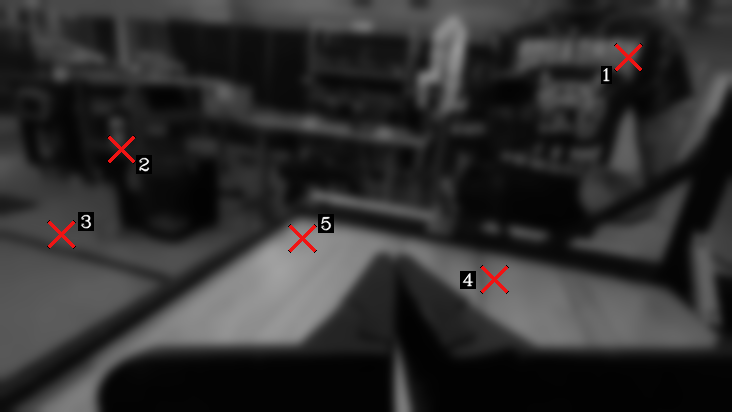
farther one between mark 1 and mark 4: Mark 1
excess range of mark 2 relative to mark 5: 2.15 m
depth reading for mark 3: 2.43 m
